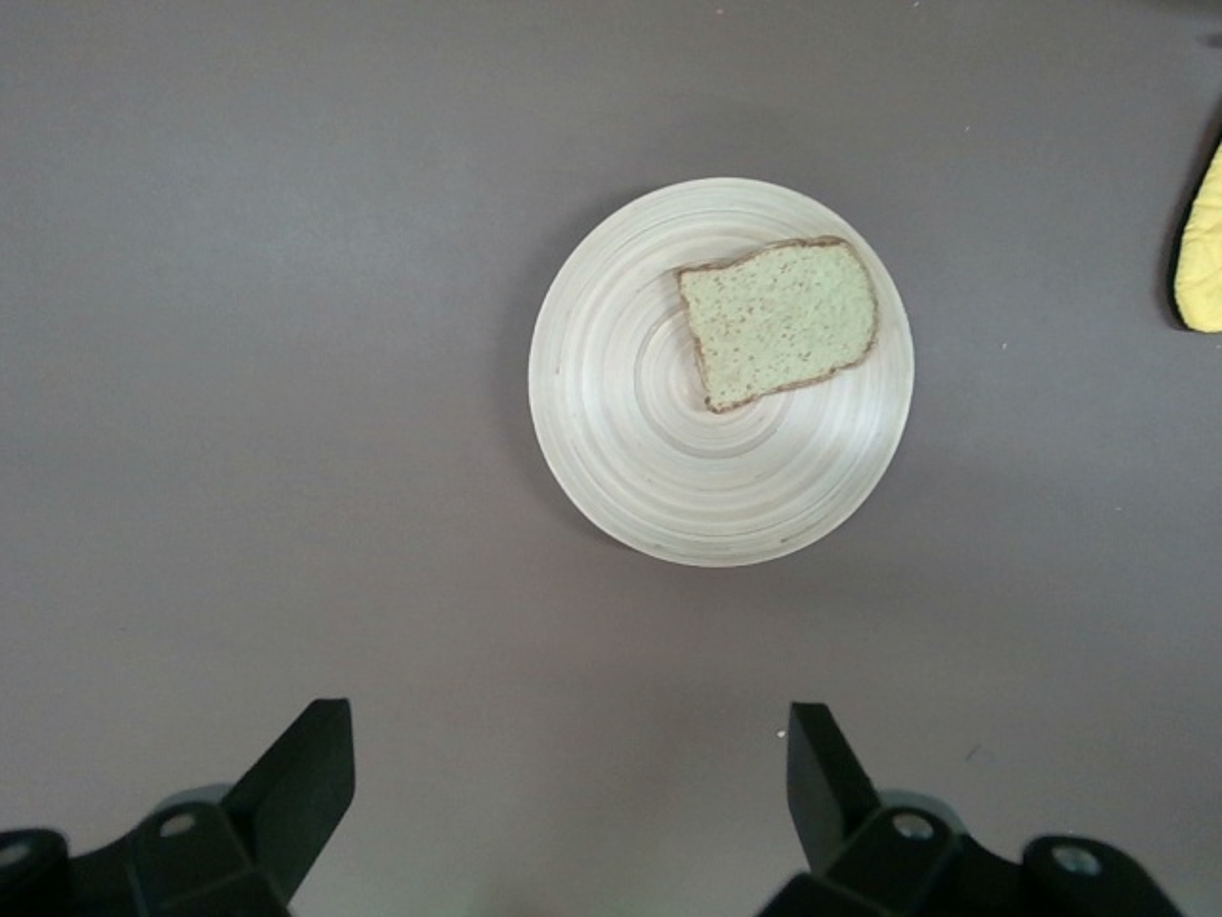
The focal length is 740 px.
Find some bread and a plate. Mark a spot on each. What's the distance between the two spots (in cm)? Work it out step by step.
Bread: pixel (783, 316), depth ≈ 57.2 cm
Plate: pixel (694, 486), depth ≈ 61.3 cm
Gap in the image plane ≈ 14.8 cm
Depth gap = 61.3 - 57.2 = 4.1 cm
Straight-line distance = √(gap in the image plane² + depth gap²) = √(14.8² + 4.1²) = 15.4 cm
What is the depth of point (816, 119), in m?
0.59
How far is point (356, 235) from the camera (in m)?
0.57
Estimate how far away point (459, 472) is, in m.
0.61
